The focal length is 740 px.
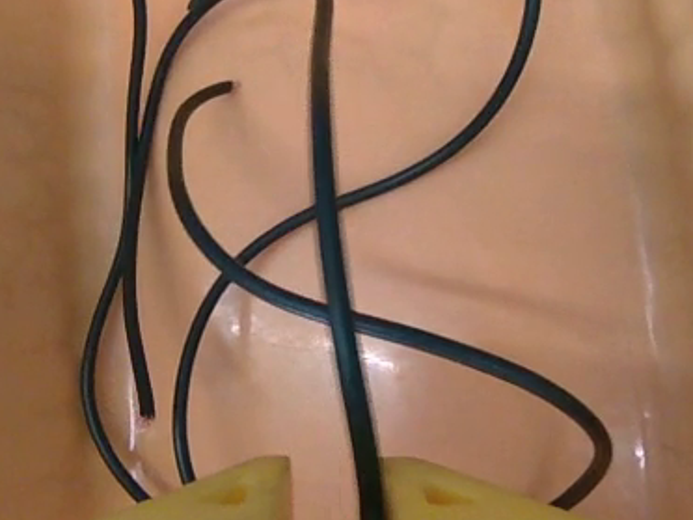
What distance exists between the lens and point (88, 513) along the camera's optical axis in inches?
7.03

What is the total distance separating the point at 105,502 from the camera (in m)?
0.18

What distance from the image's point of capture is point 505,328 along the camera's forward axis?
16.5cm

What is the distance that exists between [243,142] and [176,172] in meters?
0.02

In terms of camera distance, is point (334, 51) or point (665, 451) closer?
point (665, 451)

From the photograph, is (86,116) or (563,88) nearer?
(563,88)

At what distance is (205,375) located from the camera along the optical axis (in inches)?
7.17

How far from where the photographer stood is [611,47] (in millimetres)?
159

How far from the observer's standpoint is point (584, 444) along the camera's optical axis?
6.27 inches

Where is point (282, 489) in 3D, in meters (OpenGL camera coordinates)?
(-0.007, -0.025, -0.082)

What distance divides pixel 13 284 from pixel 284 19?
91 millimetres

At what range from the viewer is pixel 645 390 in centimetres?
15.6

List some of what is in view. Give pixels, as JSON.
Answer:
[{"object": "black cable", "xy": [325, 133]}]

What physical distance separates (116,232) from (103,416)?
4.6 cm

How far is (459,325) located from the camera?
0.551 ft

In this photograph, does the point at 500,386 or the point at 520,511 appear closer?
the point at 520,511

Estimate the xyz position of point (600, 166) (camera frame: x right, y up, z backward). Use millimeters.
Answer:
(56, 20, -160)

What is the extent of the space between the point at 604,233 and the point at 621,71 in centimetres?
3.6
